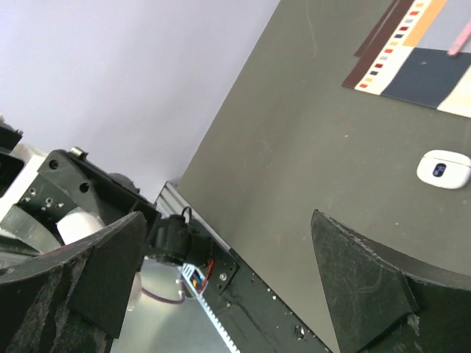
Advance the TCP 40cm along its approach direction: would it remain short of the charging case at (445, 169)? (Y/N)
N
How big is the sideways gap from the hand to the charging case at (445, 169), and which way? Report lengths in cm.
25.7cm to the right
